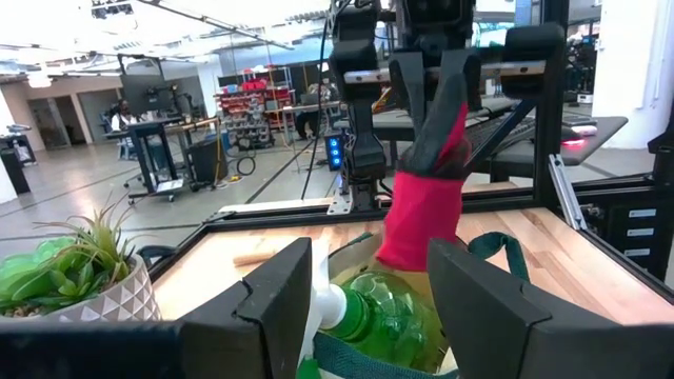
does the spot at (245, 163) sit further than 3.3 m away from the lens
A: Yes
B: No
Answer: A
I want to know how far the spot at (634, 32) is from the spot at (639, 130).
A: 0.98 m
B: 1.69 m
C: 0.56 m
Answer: A
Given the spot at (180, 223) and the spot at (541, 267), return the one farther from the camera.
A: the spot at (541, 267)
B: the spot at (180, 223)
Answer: B
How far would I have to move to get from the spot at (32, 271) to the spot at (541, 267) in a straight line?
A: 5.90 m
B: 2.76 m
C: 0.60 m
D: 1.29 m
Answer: C
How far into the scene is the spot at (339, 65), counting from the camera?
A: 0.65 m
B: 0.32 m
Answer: B
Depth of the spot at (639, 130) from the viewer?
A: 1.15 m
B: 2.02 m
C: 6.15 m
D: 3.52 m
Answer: D
